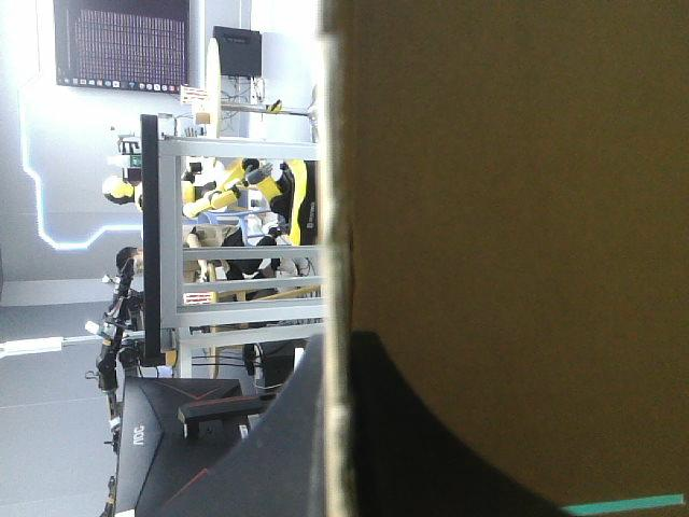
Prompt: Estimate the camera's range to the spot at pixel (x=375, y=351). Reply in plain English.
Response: The range from the camera to the spot at pixel (x=375, y=351) is 10.4 centimeters.

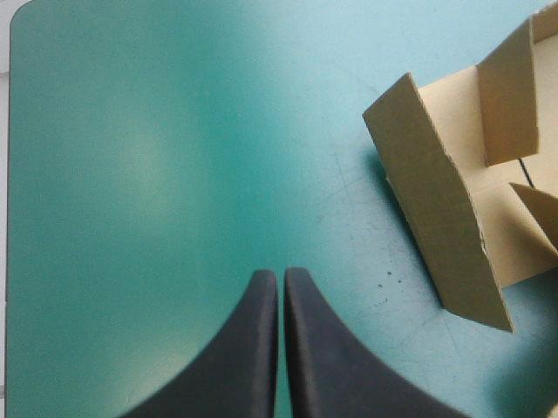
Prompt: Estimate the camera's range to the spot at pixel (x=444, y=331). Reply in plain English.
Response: The range from the camera to the spot at pixel (x=444, y=331) is 35.9 centimeters.

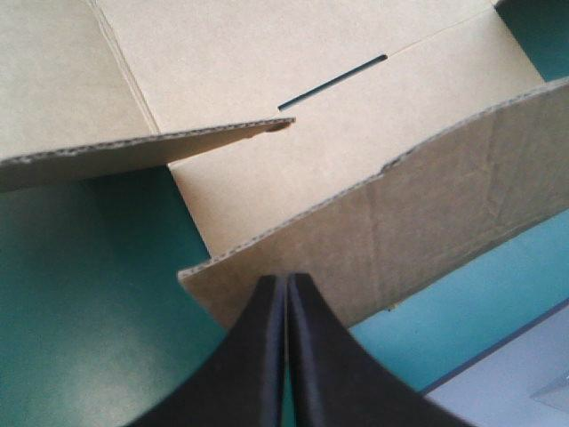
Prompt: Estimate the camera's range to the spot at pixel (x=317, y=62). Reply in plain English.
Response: The range from the camera to the spot at pixel (x=317, y=62) is 22.1 centimeters.

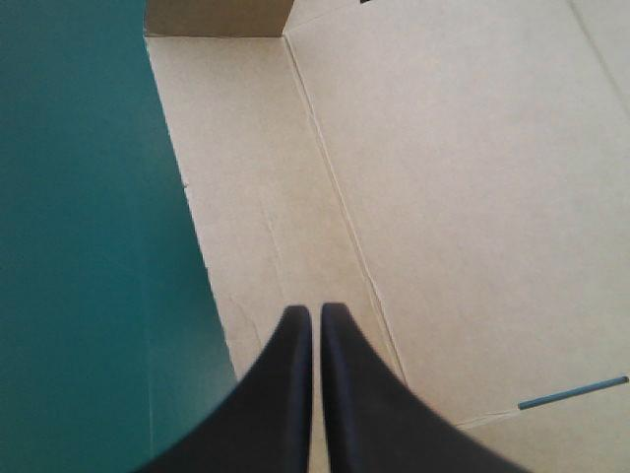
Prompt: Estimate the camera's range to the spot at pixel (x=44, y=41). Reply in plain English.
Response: The range from the camera to the spot at pixel (x=44, y=41) is 41.4 centimeters.

